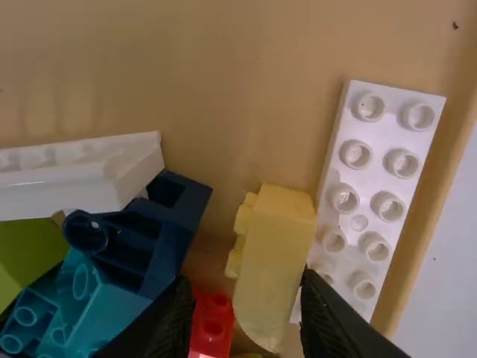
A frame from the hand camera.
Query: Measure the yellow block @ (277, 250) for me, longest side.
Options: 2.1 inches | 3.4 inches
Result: 2.1 inches
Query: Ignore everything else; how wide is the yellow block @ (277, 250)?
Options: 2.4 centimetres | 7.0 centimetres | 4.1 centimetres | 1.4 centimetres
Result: 2.4 centimetres
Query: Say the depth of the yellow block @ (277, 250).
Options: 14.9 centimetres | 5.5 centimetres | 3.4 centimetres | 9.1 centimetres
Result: 9.1 centimetres
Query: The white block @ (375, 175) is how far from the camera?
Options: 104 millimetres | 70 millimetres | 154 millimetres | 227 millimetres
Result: 104 millimetres
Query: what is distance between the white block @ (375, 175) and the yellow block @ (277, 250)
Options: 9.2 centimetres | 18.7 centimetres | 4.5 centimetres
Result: 4.5 centimetres
